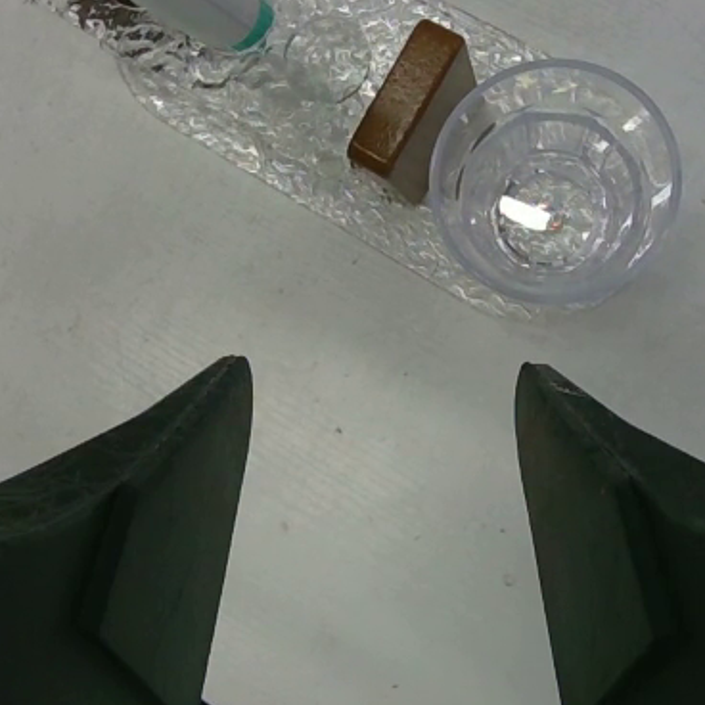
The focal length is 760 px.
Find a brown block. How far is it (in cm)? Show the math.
Location: (430, 77)
Edges: (383, 177), (454, 33)
Apparent size = √((454 - 383)² + (177 - 33)²) = 161 px
True size ≈ 5.8 cm
Depth = focal length × true size / apparent size = 760 × 5.8 / 161 = 27.4 cm
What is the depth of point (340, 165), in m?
0.359
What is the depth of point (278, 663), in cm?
35.3
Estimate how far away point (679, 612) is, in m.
0.066
